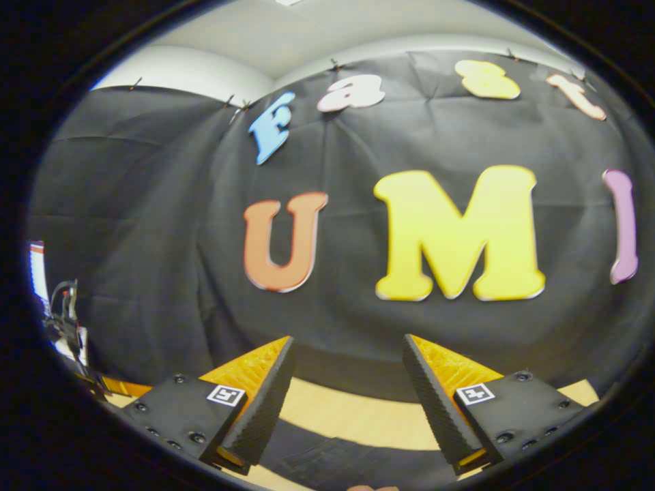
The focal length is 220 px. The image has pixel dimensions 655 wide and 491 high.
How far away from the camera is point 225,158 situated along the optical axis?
0.788m

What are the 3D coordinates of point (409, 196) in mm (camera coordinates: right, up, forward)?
(200, 138, 498)

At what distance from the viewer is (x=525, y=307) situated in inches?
11.58

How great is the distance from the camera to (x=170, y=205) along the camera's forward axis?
30.91 inches

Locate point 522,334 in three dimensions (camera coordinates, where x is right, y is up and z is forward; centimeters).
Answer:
(40.5, -21.4, 28.4)

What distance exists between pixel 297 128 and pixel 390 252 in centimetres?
66.0

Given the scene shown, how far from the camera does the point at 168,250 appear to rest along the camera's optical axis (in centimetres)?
73.2

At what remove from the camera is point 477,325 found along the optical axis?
0.344 metres

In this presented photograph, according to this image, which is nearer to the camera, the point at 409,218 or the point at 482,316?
the point at 482,316

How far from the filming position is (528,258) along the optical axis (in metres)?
0.306

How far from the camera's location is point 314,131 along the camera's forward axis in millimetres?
704

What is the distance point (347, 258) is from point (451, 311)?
29.2cm

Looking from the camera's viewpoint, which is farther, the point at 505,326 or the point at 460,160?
the point at 460,160

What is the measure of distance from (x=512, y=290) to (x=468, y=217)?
20.9cm

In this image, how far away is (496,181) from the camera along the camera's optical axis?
38.4 cm

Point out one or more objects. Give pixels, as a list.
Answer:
- jeans (347,464)

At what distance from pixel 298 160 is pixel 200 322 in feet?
2.485

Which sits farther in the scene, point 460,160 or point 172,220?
point 172,220
